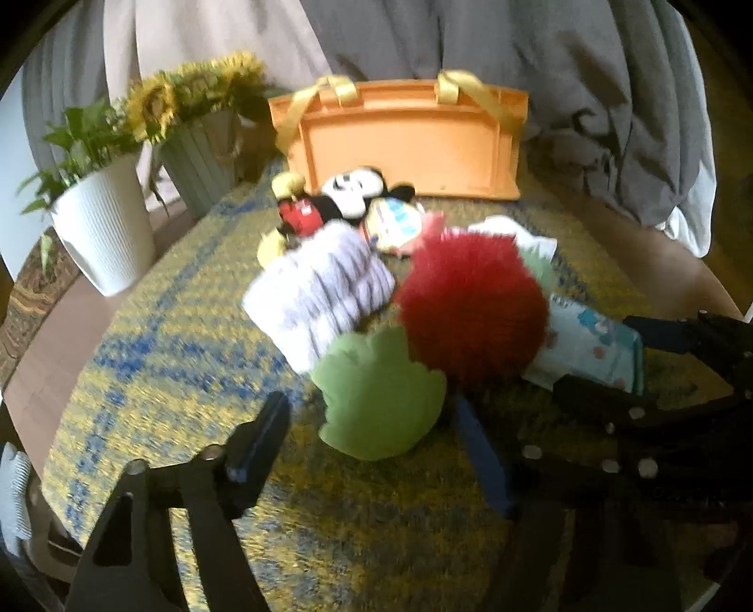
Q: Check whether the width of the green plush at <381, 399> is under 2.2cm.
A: No
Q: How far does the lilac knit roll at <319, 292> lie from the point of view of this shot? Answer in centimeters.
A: ~13.1cm
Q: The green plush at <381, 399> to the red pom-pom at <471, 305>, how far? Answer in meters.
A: ~0.050m
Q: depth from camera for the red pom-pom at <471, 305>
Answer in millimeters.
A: ~108mm
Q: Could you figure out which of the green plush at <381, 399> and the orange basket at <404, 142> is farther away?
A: The orange basket
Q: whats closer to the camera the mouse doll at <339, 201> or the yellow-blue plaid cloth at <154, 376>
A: The yellow-blue plaid cloth
